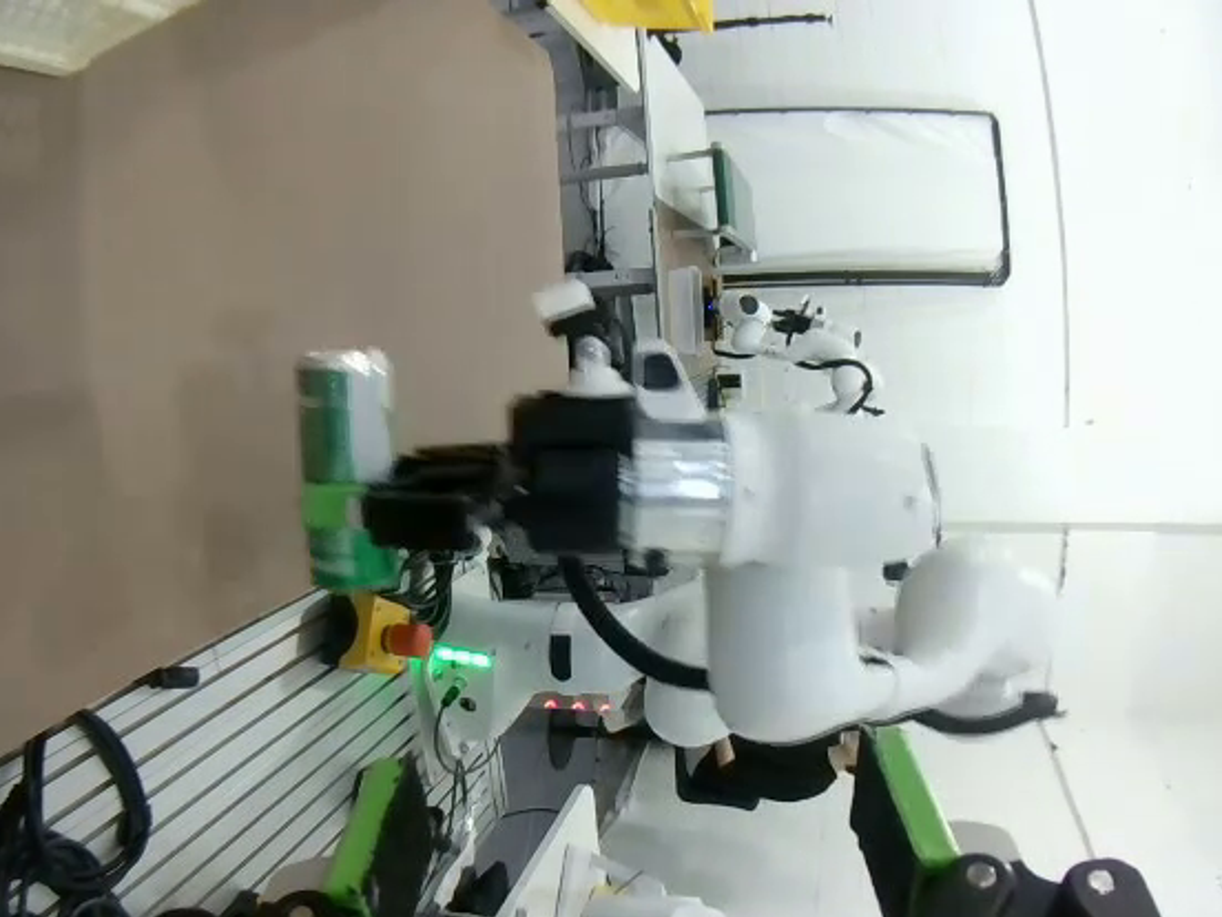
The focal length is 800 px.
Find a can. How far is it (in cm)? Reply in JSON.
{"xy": [342, 466], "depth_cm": 40.1}
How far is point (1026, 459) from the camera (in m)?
3.93
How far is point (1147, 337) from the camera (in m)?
3.56
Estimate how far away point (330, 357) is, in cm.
40.0
